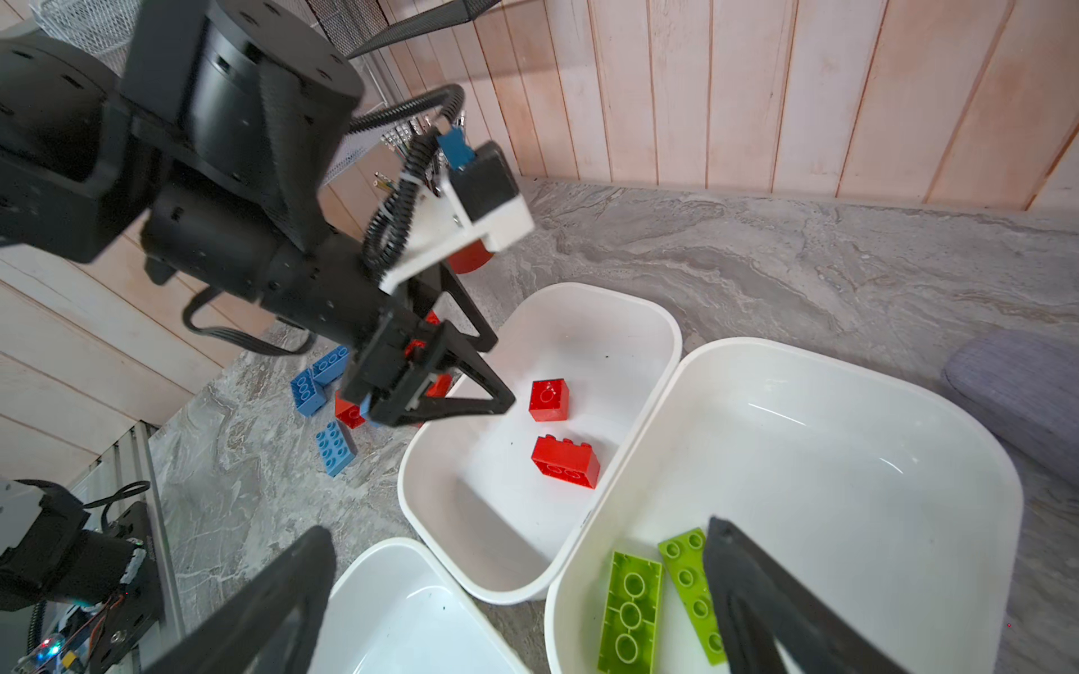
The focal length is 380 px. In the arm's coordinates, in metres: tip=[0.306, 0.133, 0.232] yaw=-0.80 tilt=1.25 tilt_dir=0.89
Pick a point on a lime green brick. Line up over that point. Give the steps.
Lime green brick: at (627, 644)
Where the gripper would land: (627, 642)
Error right in the image ≈ -0.001 m
Error up in the image ≈ -0.001 m
Image right, in the arm's axes = (cos(yaw), sin(yaw)) = (cos(-0.80), sin(-0.80)) = (0.697, -0.717)
Image up, in the arm's axes = (-sin(yaw), cos(yaw)) = (0.717, 0.697)
Move = error right × image right + error up × image up = -0.001 × (0.697, -0.717) + (-0.001) × (0.717, 0.697) = (-0.001, 0.000) m
Target = tip + move = (0.306, 0.133) + (-0.001, 0.000) = (0.305, 0.133) m
Length of the move = √((-0.001)² + 0.000²) = 0.001 m
Lined up already (within 0.02 m)? 0.001 < 0.02, so yes
